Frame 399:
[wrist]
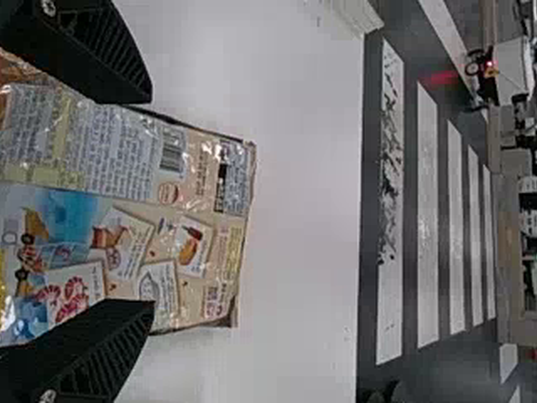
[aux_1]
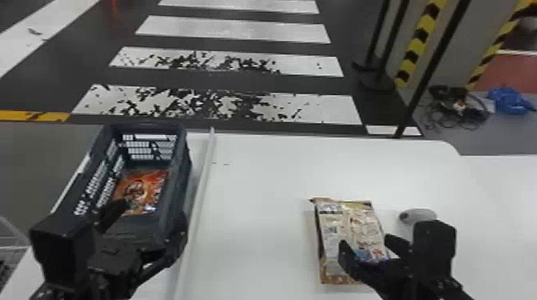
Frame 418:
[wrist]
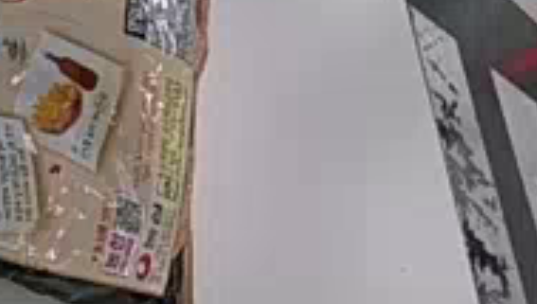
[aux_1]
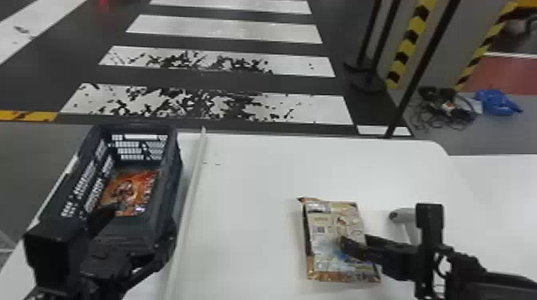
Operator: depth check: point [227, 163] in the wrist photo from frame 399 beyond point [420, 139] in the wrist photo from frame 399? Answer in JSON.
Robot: {"result": false}
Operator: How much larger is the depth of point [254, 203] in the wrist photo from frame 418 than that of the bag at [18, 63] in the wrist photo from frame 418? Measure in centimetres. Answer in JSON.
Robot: {"result_cm": 13.2}
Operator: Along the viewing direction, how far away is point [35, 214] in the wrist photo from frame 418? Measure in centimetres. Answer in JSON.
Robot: {"result_cm": 15.9}
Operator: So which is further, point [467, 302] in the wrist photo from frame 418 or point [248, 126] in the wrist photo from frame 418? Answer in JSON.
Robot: {"result": "point [467, 302] in the wrist photo from frame 418"}
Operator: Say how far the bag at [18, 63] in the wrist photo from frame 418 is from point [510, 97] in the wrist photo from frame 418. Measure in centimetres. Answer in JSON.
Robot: {"result_cm": 345.7}
